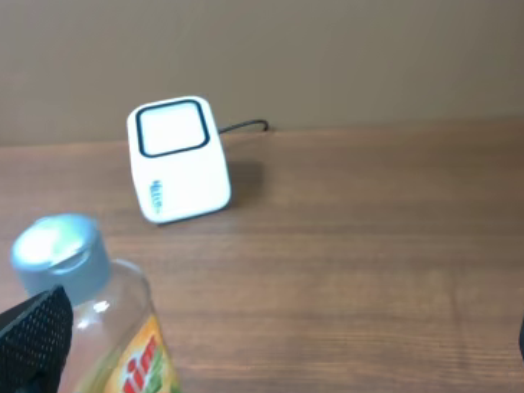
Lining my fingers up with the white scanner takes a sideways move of 5 inches left.
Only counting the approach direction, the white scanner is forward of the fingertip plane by 14 inches.
